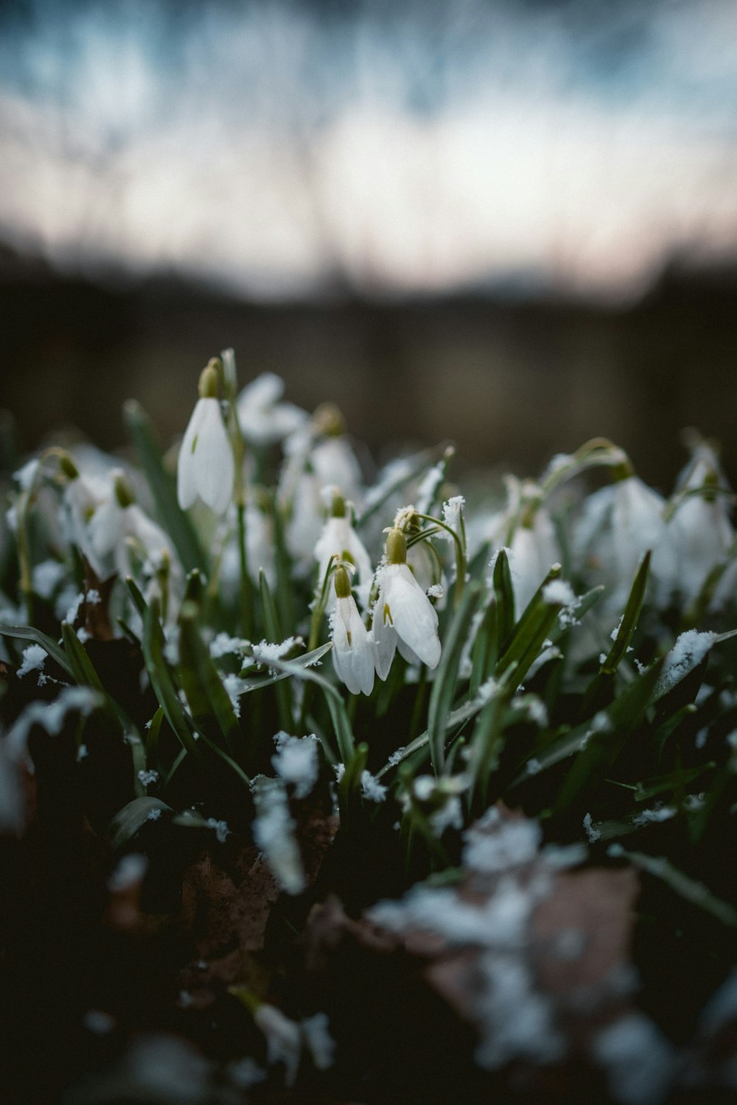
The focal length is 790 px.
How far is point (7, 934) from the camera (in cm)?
11.7
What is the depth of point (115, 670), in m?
0.15
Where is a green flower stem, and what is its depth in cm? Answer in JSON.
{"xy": [458, 552], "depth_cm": 13.2}
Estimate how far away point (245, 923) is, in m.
0.12
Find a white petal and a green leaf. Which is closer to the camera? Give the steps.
White petal: pixel (214, 459), depth ≈ 15.4 cm
Green leaf: pixel (447, 675), depth ≈ 12.2 cm
Depths: 12.2 < 15.4
Closer: green leaf
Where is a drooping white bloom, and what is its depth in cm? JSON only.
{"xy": [205, 453], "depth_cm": 15.4}
